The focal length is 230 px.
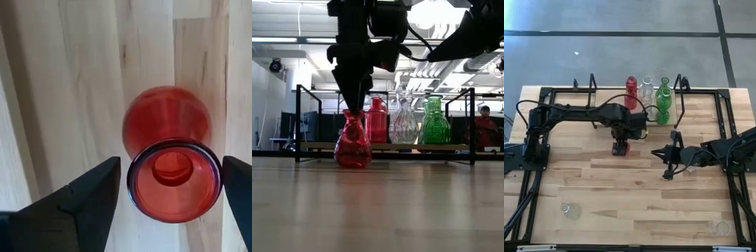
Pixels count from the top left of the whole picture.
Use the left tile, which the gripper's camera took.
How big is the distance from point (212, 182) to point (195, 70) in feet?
0.367

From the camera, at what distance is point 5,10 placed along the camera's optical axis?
0.190 meters

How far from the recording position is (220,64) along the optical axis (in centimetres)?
17.8

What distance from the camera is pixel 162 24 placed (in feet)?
0.578

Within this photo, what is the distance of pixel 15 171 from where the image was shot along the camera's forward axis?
17.4 centimetres

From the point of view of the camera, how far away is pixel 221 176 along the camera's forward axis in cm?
9.5

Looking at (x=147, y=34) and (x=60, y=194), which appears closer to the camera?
(x=60, y=194)

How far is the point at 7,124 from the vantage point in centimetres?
16.5

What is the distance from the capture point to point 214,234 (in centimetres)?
22.0

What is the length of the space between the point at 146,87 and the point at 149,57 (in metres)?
0.024

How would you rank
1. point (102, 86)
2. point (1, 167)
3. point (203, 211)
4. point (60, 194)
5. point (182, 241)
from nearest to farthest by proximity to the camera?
1. point (60, 194)
2. point (203, 211)
3. point (1, 167)
4. point (102, 86)
5. point (182, 241)

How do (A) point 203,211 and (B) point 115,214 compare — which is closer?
(A) point 203,211

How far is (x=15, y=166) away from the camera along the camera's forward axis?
17.3 centimetres

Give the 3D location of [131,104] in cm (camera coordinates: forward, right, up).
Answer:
(18.6, 0.5, 1.7)

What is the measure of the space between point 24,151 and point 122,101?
0.084m

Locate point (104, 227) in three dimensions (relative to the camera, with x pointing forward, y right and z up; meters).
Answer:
(0.083, -0.008, -0.036)

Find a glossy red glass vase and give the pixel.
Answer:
(169, 151)

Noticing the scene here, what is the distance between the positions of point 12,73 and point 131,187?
157 millimetres
